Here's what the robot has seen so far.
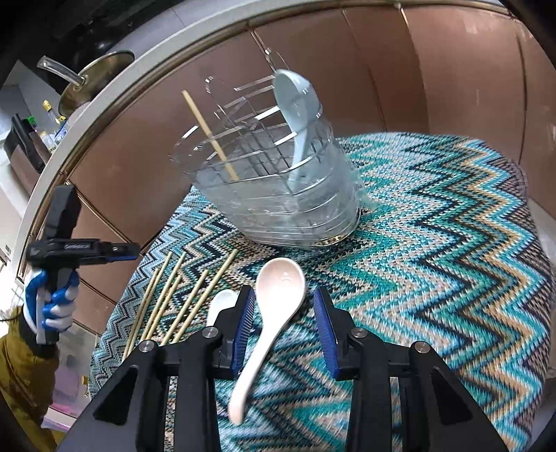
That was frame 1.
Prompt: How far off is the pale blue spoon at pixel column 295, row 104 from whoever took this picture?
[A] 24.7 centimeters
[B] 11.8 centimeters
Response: [B] 11.8 centimeters

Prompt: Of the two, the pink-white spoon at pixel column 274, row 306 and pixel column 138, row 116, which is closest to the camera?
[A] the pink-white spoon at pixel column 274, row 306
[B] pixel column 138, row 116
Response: [A] the pink-white spoon at pixel column 274, row 306

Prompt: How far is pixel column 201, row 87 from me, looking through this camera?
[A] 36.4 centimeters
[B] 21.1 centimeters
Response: [A] 36.4 centimeters

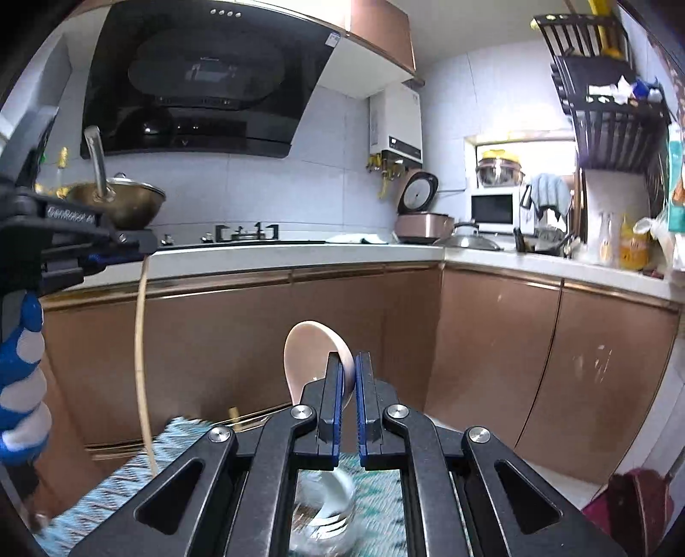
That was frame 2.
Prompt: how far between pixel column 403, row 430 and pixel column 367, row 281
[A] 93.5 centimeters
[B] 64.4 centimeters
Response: [B] 64.4 centimeters

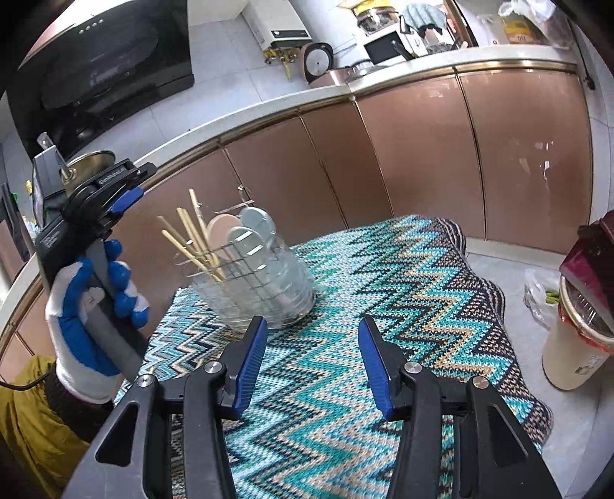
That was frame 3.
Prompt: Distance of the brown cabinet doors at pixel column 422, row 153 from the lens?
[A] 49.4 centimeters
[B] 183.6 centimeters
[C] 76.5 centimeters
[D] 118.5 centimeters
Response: [C] 76.5 centimeters

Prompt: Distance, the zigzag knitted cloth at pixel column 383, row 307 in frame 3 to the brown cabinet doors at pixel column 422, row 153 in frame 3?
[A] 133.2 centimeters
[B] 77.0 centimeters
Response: [B] 77.0 centimeters

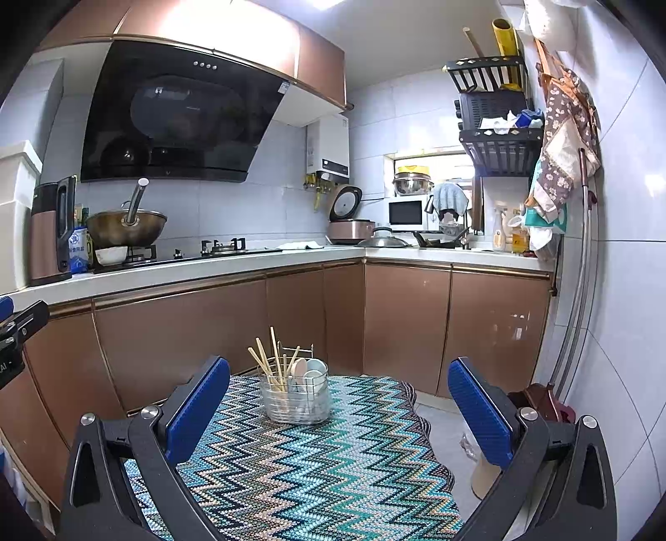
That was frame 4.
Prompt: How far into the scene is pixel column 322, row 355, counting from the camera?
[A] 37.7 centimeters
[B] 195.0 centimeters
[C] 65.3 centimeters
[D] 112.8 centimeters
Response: [D] 112.8 centimeters

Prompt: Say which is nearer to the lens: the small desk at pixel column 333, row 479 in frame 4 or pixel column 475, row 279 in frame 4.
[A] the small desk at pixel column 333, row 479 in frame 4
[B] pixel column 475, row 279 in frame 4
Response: [A] the small desk at pixel column 333, row 479 in frame 4

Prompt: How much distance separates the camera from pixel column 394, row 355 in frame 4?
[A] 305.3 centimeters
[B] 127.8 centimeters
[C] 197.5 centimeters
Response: [B] 127.8 centimeters

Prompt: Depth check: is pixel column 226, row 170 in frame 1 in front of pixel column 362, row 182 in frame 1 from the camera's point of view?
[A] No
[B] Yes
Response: [B] Yes

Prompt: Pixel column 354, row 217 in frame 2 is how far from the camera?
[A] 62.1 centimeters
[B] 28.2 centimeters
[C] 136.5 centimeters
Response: [C] 136.5 centimeters

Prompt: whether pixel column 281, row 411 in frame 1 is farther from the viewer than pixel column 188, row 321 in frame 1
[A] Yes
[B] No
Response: [B] No

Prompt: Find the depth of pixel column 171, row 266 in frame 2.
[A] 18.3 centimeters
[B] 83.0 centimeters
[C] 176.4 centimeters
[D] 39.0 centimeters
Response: [D] 39.0 centimeters

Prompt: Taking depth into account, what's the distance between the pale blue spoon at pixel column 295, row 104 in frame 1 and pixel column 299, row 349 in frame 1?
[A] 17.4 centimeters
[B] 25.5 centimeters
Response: [A] 17.4 centimeters

